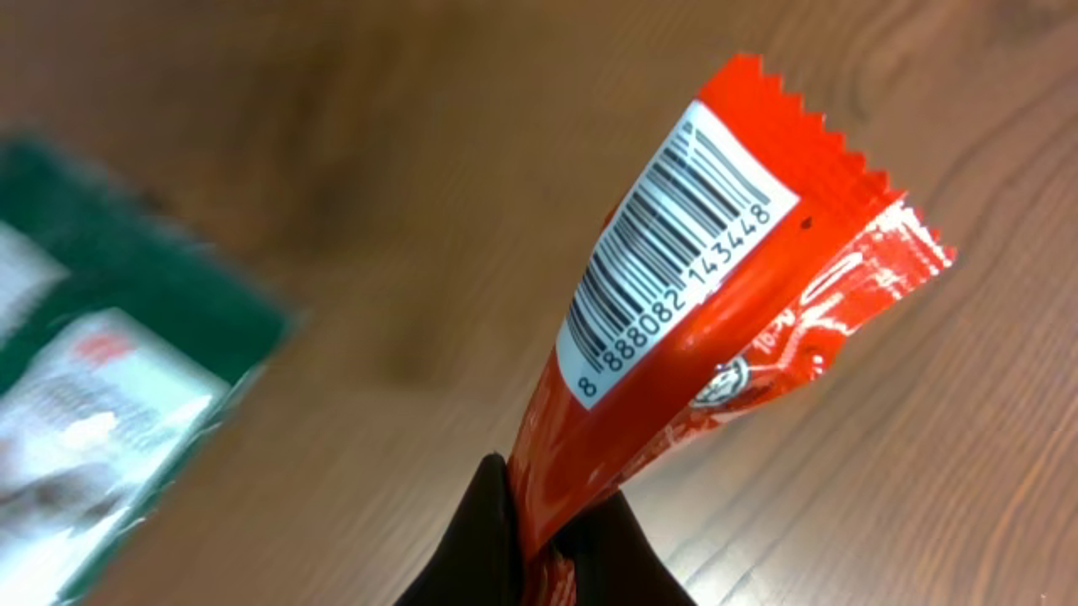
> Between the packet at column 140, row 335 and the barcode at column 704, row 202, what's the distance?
I get 22.7 centimeters.
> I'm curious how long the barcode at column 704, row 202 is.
Estimated 3.6 centimeters.
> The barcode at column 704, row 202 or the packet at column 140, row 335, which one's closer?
Pretty sure it's the barcode.
